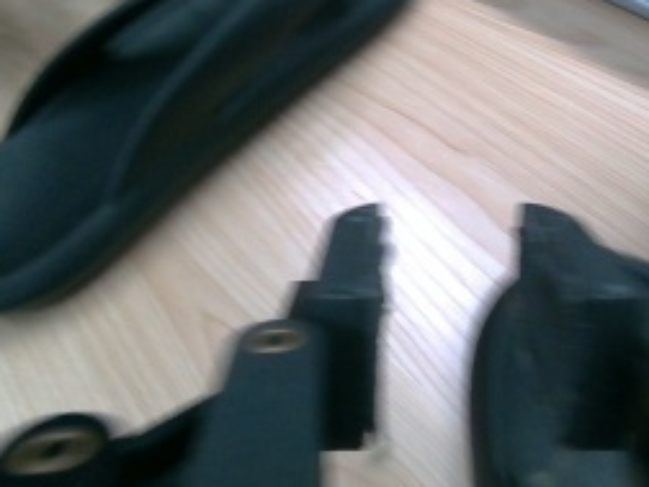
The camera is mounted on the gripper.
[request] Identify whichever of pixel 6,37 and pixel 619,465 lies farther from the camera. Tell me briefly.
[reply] Pixel 6,37 lies farther out.
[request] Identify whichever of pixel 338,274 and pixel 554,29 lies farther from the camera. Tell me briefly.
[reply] Pixel 554,29 lies farther out.
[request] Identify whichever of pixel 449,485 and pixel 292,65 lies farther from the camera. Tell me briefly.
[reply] Pixel 292,65 lies farther out.
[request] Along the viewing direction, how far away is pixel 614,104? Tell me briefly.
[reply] The camera is 24 cm from pixel 614,104.
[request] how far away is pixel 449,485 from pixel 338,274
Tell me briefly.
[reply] Somewhere around 13 cm.
